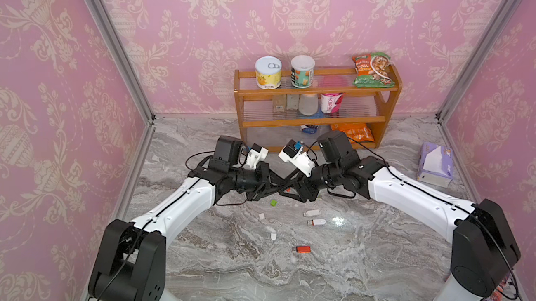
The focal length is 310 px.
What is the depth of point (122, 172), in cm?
108.3
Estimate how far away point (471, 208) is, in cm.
48.6
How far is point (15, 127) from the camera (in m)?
0.645
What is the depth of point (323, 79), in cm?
95.9
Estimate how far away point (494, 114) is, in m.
0.983
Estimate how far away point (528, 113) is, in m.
0.851
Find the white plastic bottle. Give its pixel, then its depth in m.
(308, 103), 1.004 m
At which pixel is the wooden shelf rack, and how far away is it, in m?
(270, 119), 1.047 m
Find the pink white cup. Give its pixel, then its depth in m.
(331, 102), 0.980 m
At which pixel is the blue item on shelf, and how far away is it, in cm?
(310, 129), 112.6 cm
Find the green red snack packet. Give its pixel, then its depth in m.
(372, 71), 0.886 m
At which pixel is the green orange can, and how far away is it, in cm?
(303, 66), 85.9 cm
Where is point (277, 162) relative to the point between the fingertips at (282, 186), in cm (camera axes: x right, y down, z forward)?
-1.3, -6.9, -6.4
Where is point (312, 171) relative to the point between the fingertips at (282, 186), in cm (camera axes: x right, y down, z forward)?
7.5, -4.7, -7.1
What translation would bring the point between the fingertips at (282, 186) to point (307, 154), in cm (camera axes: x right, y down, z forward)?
6.1, -8.9, -7.8
